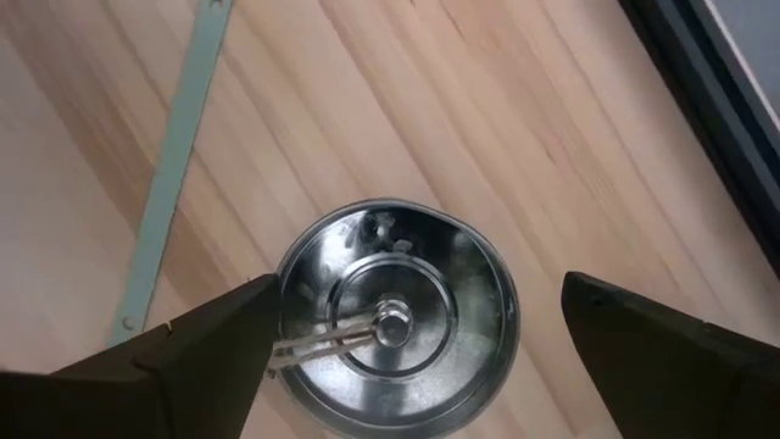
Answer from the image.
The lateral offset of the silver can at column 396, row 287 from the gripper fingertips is 8 millimeters left.
